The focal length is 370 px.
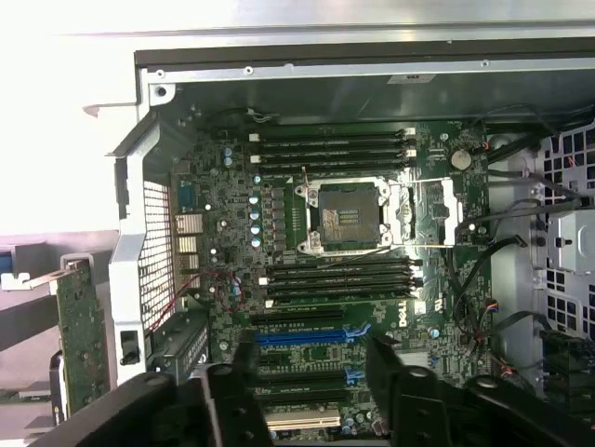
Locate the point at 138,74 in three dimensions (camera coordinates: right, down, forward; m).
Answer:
(-0.090, -0.087, 0.206)

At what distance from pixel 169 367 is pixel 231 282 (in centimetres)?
11.8

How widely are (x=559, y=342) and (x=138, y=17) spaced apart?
0.500 meters

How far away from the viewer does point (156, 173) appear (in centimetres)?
26.4

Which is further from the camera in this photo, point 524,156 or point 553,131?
point 524,156

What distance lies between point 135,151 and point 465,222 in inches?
10.86

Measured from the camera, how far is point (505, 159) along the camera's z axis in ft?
1.237

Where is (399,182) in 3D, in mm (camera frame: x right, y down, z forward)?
(100, -44, 356)

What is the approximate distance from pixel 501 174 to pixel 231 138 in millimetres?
276

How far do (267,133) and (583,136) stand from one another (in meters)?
0.283

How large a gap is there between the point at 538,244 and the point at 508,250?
0.034 meters

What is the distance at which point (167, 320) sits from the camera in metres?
0.295

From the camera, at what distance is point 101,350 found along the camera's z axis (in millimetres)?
348

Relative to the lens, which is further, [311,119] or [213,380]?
[311,119]

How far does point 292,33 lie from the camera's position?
366mm

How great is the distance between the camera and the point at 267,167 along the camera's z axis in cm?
35.3

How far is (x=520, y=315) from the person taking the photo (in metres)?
0.346

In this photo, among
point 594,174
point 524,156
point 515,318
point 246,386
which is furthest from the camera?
point 524,156

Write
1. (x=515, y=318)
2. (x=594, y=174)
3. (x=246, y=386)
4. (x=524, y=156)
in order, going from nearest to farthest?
(x=246, y=386) → (x=594, y=174) → (x=515, y=318) → (x=524, y=156)

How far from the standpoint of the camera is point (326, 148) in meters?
0.355

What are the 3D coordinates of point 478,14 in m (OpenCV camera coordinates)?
(0.186, -0.218, 0.371)

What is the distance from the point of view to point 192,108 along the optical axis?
10.95 inches

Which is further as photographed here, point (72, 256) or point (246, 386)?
point (72, 256)
